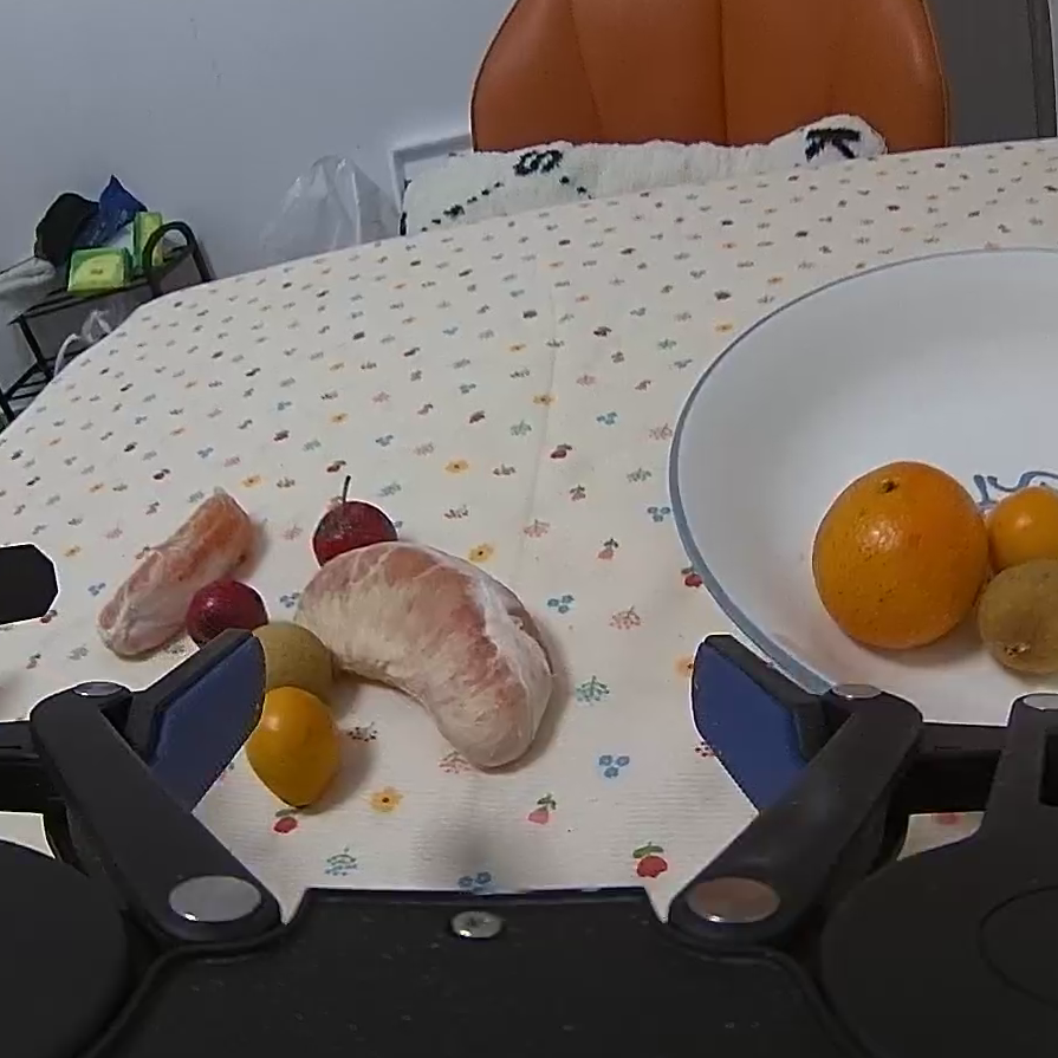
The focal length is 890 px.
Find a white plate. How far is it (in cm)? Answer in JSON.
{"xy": [1043, 315], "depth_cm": 24.5}
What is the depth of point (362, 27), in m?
1.624
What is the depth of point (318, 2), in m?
1.605
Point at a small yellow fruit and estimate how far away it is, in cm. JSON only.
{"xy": [294, 742], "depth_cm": 19.4}
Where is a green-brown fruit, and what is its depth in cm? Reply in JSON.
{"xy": [294, 660], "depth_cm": 21.9}
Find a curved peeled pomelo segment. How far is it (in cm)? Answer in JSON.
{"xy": [440, 642], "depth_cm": 21.7}
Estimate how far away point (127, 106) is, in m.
1.775
